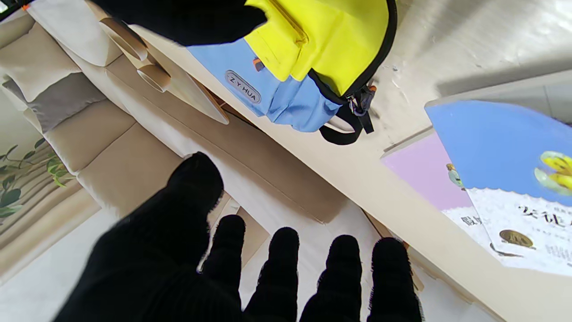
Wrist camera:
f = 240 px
Input: How much farther away does point (97, 165) sit than point (319, 64)? Use millimetres. No need to be exact. Format: JSON
Output: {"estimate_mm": 373}
Input: How far does the camera sit from the blue book cover seen at (495, 147)? Use millimetres. No need to be exact. Format: JSON
Output: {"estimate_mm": 189}
Input: What distance is point (495, 248) from the camera at? Use millimetres. No need to be exact. Format: JSON
Output: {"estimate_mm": 297}
